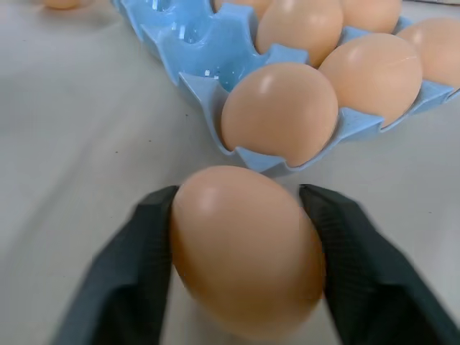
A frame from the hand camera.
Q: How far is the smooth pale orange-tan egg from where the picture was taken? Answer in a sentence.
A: In camera coordinates, the smooth pale orange-tan egg has a depth of 7.0 cm.
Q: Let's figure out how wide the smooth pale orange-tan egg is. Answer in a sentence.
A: The smooth pale orange-tan egg is approximately 5.0 cm in width.
